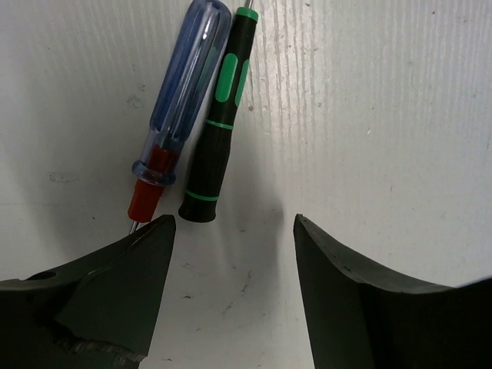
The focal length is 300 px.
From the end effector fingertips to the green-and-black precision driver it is 0.03 m.
